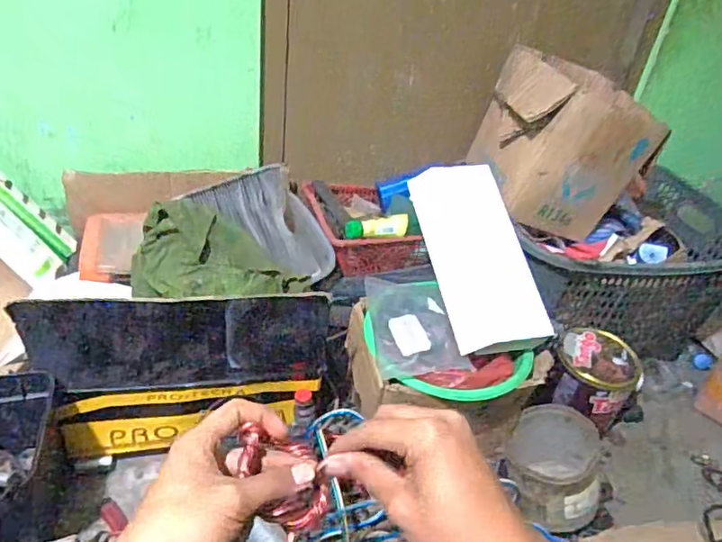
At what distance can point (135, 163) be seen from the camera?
101.8 centimetres

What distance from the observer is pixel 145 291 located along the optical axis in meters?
0.844

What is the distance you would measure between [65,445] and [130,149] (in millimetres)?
509

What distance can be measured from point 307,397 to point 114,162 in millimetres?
543

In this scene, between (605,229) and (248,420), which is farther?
(605,229)

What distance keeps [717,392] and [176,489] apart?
1029mm

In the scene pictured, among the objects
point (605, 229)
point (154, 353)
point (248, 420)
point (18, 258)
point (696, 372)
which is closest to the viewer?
point (248, 420)

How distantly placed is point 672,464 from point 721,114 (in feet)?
2.148

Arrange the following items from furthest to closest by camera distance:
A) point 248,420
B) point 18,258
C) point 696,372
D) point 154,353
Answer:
1. point 696,372
2. point 18,258
3. point 154,353
4. point 248,420

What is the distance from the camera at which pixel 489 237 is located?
36.44 inches

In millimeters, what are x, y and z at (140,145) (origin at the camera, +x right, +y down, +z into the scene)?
(-396, -226, 1006)

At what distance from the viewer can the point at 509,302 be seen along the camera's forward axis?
883 mm

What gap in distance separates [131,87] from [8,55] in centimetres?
18.3

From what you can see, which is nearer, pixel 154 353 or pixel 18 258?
pixel 154 353

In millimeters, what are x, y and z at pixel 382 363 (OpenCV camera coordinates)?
(32, 139, 843)

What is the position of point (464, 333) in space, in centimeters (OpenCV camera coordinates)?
(16.1, 9.8, 87.1)

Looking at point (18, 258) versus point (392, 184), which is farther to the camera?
point (392, 184)

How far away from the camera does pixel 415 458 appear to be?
0.340 metres

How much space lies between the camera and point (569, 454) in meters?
0.870

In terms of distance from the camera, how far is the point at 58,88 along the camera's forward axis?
3.036ft

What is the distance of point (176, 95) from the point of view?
98.1cm

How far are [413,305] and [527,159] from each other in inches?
12.41

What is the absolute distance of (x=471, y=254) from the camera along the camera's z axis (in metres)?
0.922
